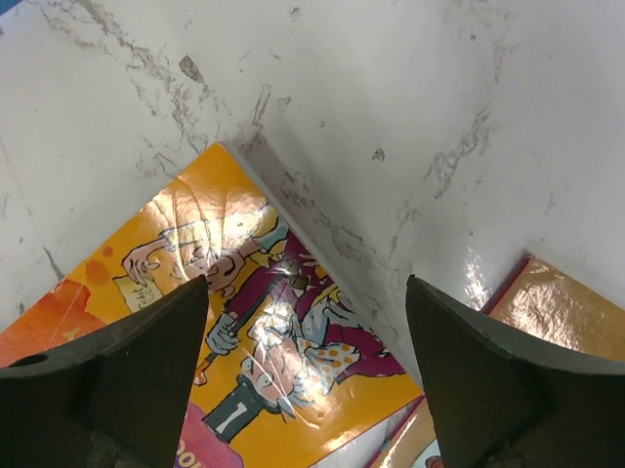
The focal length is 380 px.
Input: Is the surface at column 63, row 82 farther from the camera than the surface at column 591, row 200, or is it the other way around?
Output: surface at column 63, row 82
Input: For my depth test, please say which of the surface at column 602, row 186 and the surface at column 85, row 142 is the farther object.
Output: surface at column 85, row 142
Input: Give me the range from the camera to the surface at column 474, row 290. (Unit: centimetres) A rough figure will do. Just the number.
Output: 16
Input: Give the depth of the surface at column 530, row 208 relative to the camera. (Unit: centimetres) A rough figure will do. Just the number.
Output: 15
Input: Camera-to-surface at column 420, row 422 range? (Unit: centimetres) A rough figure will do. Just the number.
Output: 16
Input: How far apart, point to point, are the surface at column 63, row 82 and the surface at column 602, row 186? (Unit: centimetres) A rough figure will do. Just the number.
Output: 25
